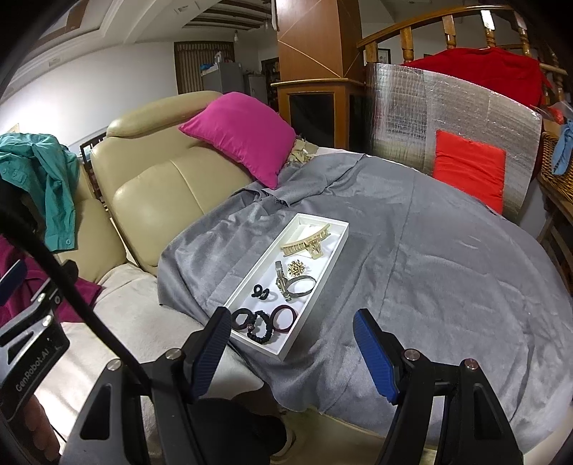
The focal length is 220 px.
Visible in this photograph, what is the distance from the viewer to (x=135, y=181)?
54.3cm

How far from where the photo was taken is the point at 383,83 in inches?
32.89

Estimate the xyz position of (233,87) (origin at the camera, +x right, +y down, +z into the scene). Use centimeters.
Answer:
(-114.7, -333.6, 344.7)

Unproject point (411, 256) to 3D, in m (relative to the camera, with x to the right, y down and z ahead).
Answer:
(0.296, 0.013, 0.479)

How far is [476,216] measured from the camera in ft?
1.978

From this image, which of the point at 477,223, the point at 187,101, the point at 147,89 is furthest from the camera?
the point at 147,89

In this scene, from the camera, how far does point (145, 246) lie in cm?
56.3

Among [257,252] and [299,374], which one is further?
[257,252]

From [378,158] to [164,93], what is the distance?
431.9 centimetres

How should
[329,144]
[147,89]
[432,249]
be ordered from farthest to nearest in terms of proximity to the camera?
1. [147,89]
2. [329,144]
3. [432,249]

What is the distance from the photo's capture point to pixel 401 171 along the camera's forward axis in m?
0.748

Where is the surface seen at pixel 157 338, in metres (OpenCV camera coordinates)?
(-0.265, 0.174, 0.357)

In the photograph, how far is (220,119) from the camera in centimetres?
59.7

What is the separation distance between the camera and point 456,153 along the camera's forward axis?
2.493 feet

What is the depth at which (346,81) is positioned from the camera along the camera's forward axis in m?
0.779

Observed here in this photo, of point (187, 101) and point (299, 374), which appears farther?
point (187, 101)

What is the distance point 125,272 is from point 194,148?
1.572 feet

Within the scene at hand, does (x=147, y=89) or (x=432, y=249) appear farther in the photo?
(x=147, y=89)

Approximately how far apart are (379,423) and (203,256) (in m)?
0.550

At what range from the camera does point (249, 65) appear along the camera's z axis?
3794 millimetres

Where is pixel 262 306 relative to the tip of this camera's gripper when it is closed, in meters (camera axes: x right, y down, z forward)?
(-0.054, 0.069, 0.284)

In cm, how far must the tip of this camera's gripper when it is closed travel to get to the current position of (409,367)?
7.7

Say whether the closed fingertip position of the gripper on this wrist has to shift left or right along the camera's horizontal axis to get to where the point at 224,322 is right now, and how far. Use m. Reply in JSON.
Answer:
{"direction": "left", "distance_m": 0.033}

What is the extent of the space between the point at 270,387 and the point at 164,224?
533 millimetres

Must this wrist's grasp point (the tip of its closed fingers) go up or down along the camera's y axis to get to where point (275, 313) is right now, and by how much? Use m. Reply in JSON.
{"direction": "down", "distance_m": 0.077}

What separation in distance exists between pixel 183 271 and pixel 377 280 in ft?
1.517

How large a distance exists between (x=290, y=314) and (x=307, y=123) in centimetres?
107.6
